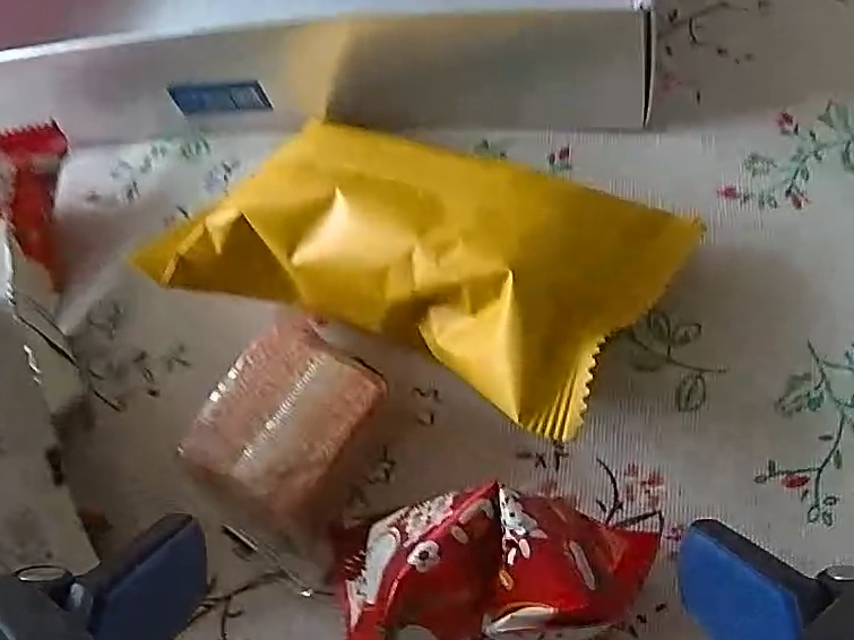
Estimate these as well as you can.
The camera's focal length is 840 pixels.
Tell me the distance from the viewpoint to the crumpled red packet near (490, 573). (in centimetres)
I'd say 15.4 cm.
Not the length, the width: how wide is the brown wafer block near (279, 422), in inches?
1.6 in
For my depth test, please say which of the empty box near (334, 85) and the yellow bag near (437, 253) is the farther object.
The empty box lies farther out.
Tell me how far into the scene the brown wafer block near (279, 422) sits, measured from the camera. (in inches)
About 7.2 in from the camera.
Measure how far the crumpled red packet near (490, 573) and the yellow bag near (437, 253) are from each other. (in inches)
Best guess: 2.6 in.
